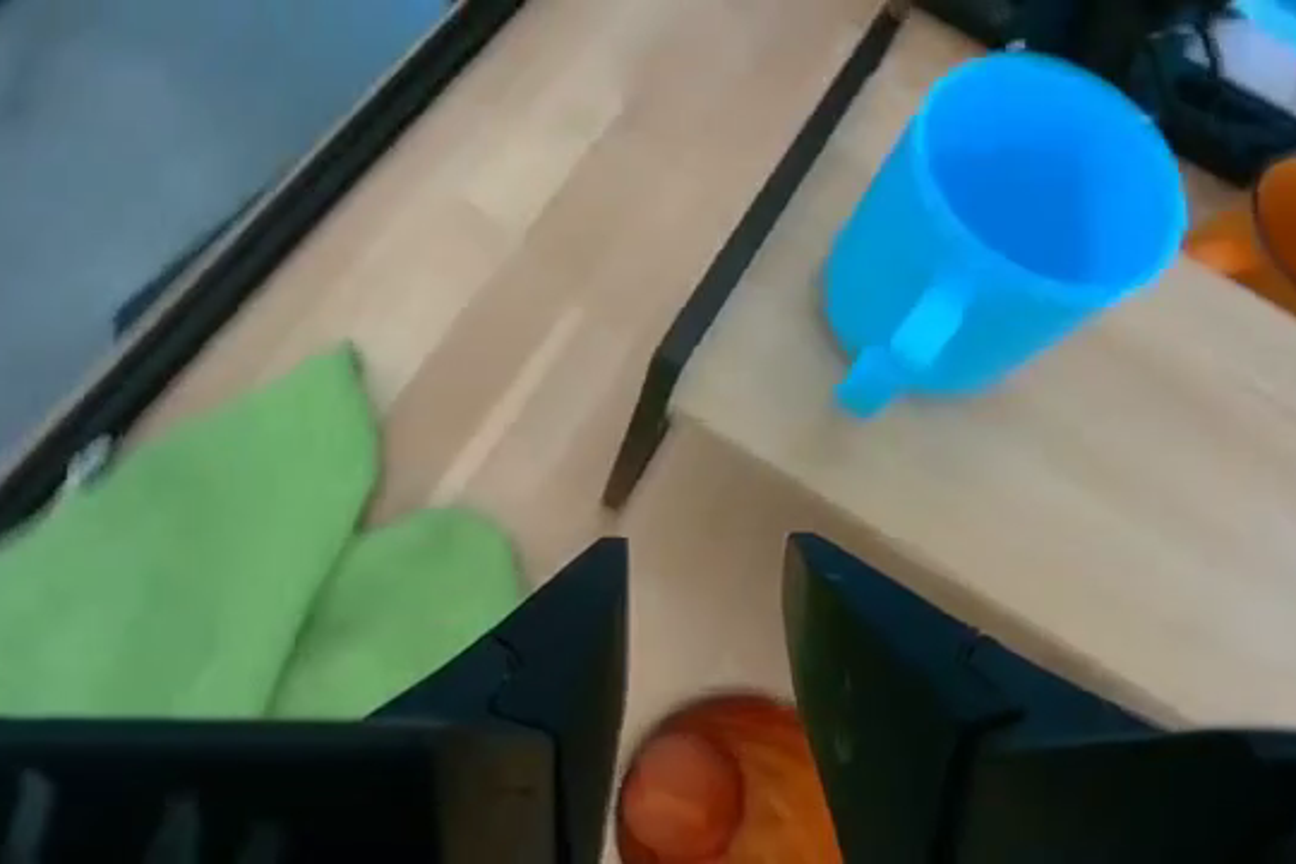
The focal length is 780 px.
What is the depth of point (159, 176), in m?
1.471
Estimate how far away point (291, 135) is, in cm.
155.3
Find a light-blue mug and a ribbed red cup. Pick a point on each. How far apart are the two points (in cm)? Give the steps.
Light-blue mug: at (1006, 217), depth ≈ 28.6 cm
Ribbed red cup: at (692, 781), depth ≈ 37.7 cm
Gap in the image plane ≈ 27.1 cm
Depth gap = 37.7 - 28.6 = 9.1 cm
Total distance = sqrt(gap in the image plane^2 + depth gap^2) = sqrt(27.1^2 + 9.1^2) = 28.6 cm
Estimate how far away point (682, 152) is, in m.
0.525
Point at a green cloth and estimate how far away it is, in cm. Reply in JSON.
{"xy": [214, 577], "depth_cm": 36.4}
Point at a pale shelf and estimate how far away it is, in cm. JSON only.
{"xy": [1078, 502], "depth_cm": 30.4}
